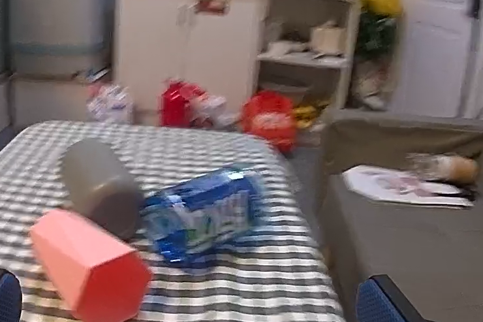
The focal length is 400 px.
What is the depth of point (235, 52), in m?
1.933
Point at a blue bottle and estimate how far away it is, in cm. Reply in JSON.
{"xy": [192, 218], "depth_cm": 31.9}
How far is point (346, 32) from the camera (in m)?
1.945
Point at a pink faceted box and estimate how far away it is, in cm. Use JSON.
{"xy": [102, 279], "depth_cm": 25.5}
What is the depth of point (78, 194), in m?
0.357
